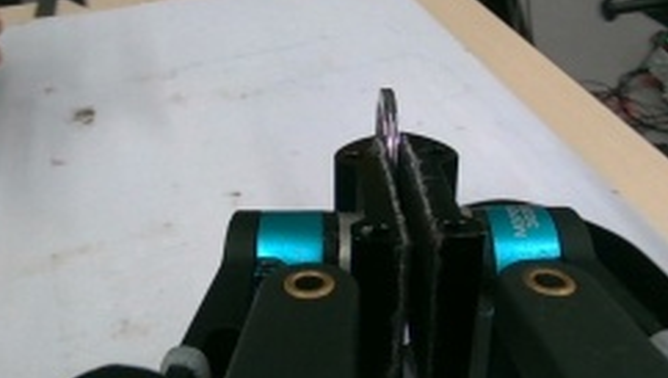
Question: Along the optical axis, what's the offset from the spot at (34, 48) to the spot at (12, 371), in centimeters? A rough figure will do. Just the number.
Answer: -23

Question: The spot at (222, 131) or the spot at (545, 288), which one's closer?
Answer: spot at (545, 288)

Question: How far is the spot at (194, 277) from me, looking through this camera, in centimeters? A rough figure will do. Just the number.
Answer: 36

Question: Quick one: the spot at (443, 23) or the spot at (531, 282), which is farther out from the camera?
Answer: spot at (443, 23)

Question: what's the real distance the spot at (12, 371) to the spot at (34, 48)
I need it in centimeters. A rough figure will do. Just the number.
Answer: 34

